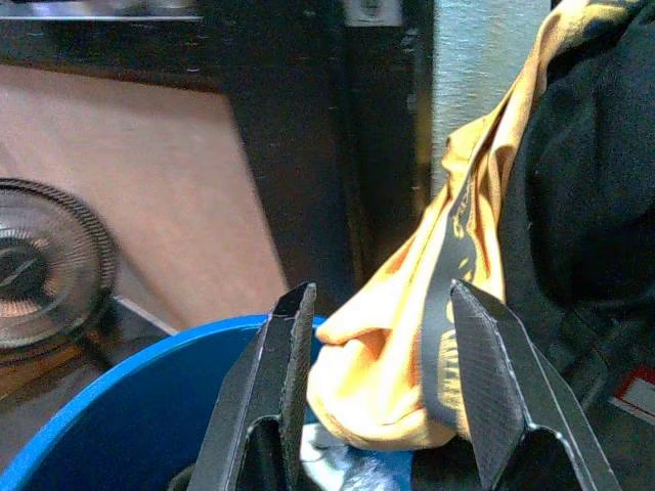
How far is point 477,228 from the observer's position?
210mm

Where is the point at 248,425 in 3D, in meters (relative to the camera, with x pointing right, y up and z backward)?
(-0.014, -0.029, -0.068)

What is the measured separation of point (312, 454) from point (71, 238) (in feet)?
2.183

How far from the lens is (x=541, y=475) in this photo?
0.069 meters

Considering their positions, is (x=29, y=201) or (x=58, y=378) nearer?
(x=29, y=201)

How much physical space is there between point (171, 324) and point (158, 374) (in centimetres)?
77.0

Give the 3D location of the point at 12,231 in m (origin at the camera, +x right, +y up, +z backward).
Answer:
(-0.567, 0.026, -0.732)

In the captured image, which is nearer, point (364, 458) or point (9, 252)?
point (364, 458)

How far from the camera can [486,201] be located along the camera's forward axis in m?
0.210

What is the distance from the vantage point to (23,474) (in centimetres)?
25.3

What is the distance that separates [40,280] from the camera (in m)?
0.762

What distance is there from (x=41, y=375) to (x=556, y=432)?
130.7 centimetres

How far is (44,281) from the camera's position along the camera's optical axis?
766mm

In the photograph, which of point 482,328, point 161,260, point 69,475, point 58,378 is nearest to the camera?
point 482,328

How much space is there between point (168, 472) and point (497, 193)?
35.8 centimetres

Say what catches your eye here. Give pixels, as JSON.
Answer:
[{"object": "hanging yellow garment", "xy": [409, 349]}]

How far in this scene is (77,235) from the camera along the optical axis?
79.0 cm

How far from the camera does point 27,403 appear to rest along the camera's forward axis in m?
1.006
